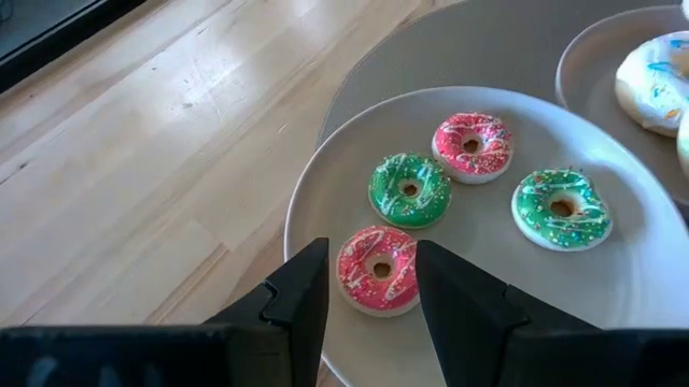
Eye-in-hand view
Prompt: In a straight line, how far is the pink mini donut at pixel (378, 269) from the fingertips? Answer in a sentence.
Response: The gap is 93 millimeters.

